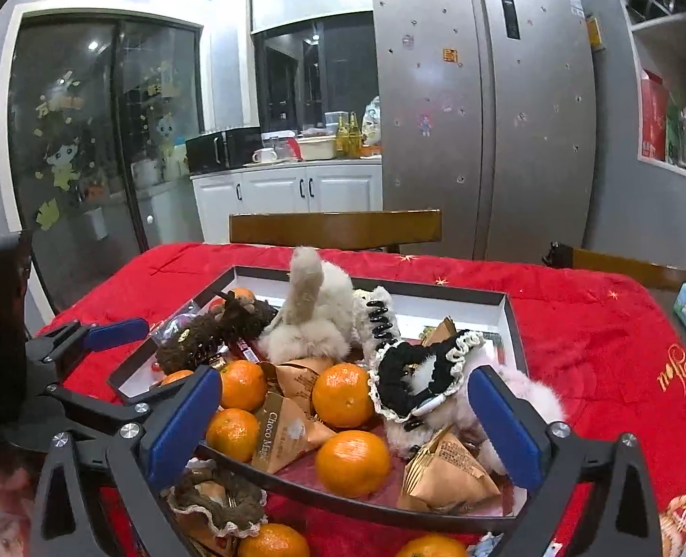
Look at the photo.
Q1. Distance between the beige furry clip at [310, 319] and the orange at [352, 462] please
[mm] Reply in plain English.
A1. The distance separating the beige furry clip at [310, 319] and the orange at [352, 462] is roughly 102 mm.

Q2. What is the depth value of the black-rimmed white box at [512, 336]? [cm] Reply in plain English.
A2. The black-rimmed white box at [512, 336] appears at a camera distance of 21.7 cm.

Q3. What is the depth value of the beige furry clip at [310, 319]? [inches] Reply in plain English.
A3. In camera coordinates, the beige furry clip at [310, 319] has a depth of 7.9 in.

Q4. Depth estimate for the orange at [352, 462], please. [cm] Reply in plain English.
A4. Looking through the camera, the orange at [352, 462] is about 13.0 cm away.

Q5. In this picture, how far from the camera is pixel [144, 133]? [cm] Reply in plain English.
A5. Along the camera's viewing axis, pixel [144, 133] is 138.7 cm out.

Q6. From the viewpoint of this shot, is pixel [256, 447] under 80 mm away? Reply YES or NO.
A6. NO

